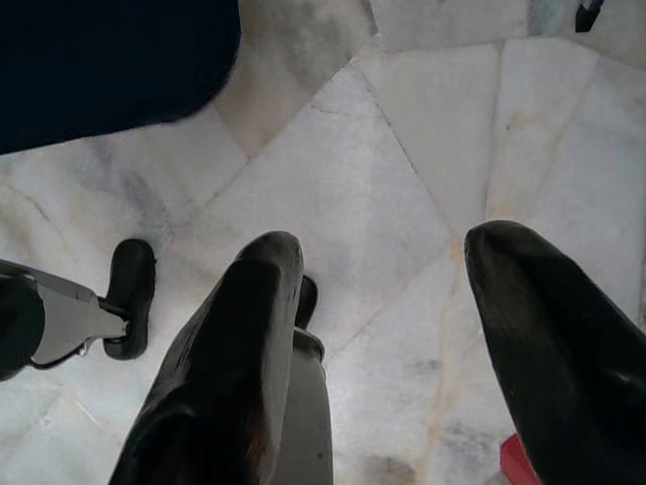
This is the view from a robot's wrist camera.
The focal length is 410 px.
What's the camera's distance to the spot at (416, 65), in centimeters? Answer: 64.4 cm
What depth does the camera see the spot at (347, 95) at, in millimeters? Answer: 647 mm
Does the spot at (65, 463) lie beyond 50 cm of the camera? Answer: Yes
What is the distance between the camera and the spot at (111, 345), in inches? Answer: 25.2 in
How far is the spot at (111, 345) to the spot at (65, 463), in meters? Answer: 0.256 m
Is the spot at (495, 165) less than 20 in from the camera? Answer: No
